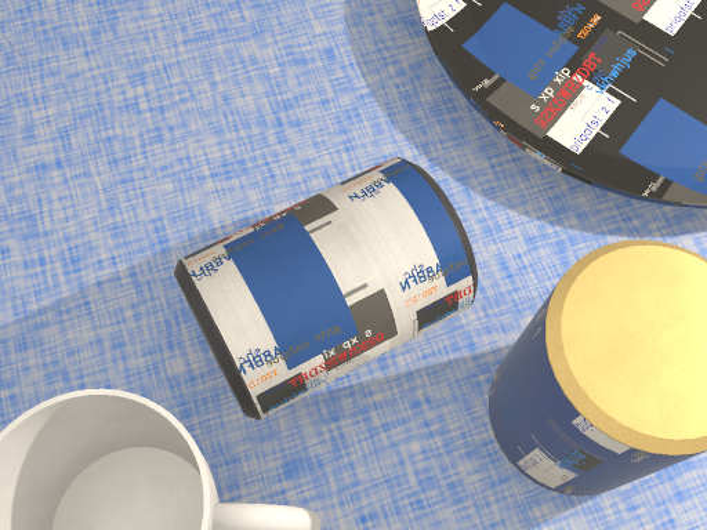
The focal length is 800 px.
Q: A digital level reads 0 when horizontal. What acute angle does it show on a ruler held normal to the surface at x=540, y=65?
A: 90°
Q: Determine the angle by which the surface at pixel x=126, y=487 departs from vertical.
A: 90°
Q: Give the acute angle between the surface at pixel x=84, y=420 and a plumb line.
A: 3°
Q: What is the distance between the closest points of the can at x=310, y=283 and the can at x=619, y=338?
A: 0.9 in
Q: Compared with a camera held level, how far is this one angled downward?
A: 67°
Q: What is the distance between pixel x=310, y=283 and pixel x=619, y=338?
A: 4.4 in
